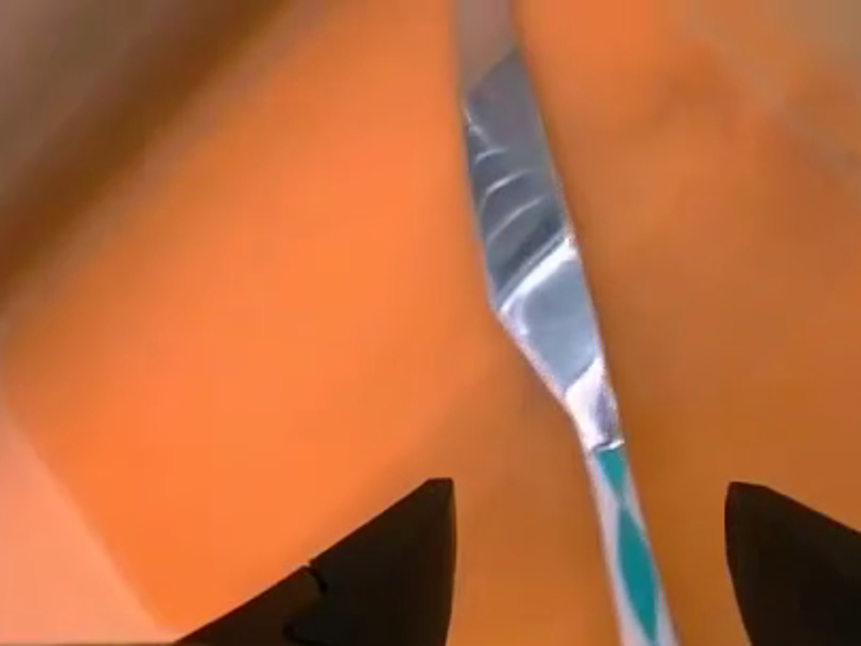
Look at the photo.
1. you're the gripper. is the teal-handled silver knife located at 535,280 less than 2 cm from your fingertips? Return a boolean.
false
